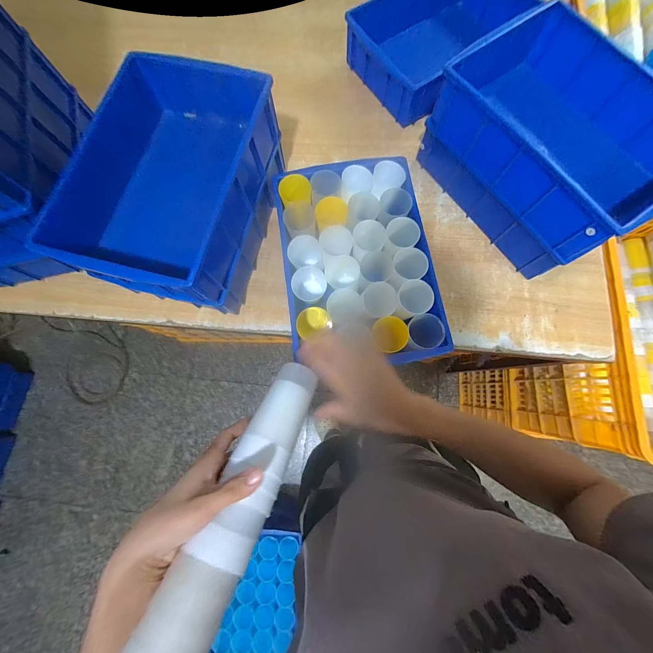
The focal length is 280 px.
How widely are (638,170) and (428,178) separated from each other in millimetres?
394

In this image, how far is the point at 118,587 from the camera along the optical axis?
0.743 ft

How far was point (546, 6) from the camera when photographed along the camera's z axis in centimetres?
52.6

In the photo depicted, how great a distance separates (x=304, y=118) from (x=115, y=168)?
476mm

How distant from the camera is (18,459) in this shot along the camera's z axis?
127.3cm

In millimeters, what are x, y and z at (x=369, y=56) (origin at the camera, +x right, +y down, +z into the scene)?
(105, -661, 682)

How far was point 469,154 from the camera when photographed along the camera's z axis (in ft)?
1.830

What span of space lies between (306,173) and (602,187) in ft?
2.045

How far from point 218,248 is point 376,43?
25.21 inches

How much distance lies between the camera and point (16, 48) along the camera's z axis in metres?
0.545

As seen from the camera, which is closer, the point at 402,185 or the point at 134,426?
the point at 402,185

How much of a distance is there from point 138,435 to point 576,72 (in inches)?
74.20

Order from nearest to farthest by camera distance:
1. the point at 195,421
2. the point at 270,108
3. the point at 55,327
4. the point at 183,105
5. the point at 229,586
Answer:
the point at 229,586 → the point at 270,108 → the point at 183,105 → the point at 195,421 → the point at 55,327

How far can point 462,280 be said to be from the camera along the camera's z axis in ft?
2.029

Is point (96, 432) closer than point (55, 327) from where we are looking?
Yes

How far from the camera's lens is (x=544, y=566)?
176 millimetres

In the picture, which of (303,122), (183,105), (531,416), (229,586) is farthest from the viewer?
(531,416)

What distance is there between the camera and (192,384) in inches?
52.64

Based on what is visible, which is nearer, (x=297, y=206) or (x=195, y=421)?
(x=297, y=206)

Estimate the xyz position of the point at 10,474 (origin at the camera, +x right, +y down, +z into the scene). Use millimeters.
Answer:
(-1432, 671, 1261)

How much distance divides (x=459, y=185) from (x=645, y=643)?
69.6cm

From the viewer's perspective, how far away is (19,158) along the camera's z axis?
47.2 centimetres

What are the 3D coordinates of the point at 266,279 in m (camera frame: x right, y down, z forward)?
(-0.134, -0.105, 0.625)
